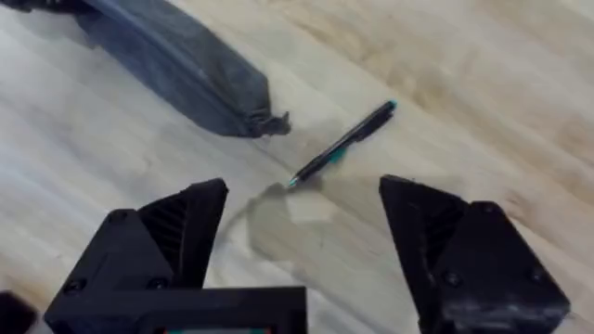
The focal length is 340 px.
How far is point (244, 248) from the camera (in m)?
0.358
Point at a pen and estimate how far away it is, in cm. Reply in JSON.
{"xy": [342, 147], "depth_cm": 35.2}
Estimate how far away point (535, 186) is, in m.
0.356
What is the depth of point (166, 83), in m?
0.300
